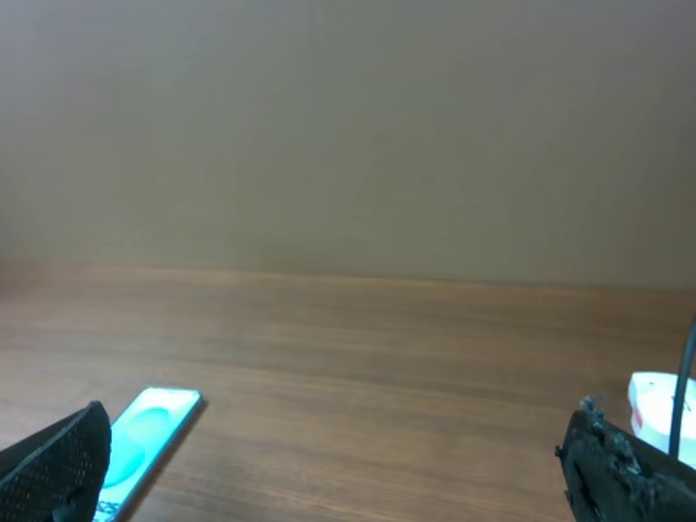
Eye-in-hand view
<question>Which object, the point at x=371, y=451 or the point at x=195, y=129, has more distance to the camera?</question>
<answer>The point at x=195, y=129</answer>
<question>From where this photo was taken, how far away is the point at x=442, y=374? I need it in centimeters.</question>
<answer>47.5 cm</answer>
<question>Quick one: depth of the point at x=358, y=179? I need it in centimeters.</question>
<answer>63.5 cm</answer>
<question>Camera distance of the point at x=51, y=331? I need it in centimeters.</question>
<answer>61.6 cm</answer>
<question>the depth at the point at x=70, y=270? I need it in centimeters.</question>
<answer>80.3 cm</answer>
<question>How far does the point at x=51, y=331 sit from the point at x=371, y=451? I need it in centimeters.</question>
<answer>47.8 cm</answer>
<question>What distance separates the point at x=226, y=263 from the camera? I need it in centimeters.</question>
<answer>75.0 cm</answer>
